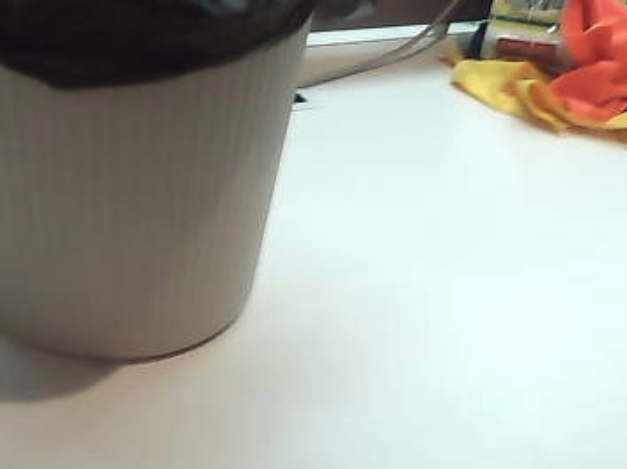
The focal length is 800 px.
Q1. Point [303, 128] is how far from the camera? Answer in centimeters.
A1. 81.8

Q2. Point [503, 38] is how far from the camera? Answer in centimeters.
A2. 99.2

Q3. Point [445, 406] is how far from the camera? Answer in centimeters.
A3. 50.9

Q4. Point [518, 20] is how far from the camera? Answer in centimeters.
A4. 100.0

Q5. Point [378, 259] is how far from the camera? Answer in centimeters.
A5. 64.0

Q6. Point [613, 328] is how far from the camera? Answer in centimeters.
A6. 60.8

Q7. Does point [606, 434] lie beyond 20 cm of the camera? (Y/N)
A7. Y

